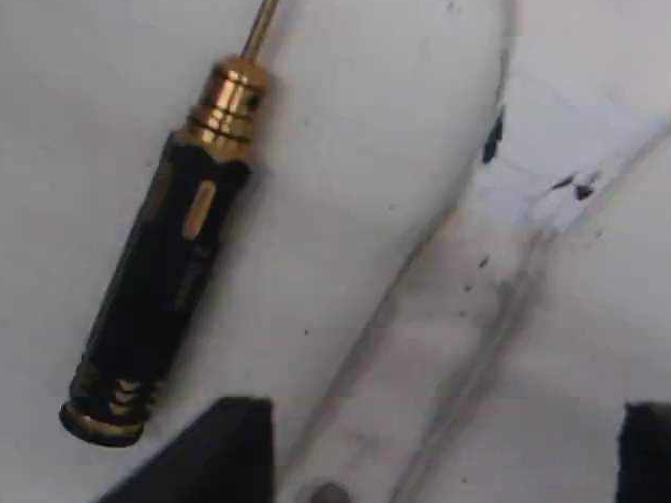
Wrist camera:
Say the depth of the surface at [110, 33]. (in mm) I'd say 205 mm.
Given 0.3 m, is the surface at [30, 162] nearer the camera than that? Yes
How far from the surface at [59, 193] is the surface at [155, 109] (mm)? Close to 28 mm.
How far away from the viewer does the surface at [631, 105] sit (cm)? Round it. Its depth is about 19 cm.
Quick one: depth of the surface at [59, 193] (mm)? Somewhere near 212 mm.
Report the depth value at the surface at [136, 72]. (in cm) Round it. Maybe 20 cm.
